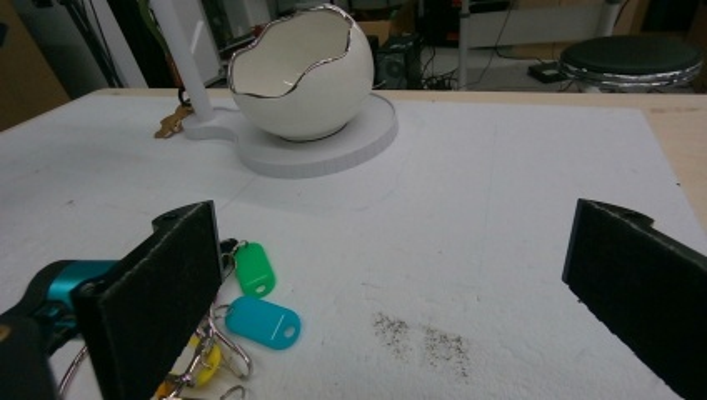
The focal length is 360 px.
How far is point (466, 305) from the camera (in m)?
0.20
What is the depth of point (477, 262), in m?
0.22
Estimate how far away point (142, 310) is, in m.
0.06
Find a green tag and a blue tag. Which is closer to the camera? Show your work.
Green tag: at (254, 270), depth ≈ 22.8 cm
Blue tag: at (260, 320), depth ≈ 19.7 cm
Compare the depths: 19.7 < 22.8
Closer: blue tag
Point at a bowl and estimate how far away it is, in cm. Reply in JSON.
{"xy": [300, 50], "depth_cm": 37.2}
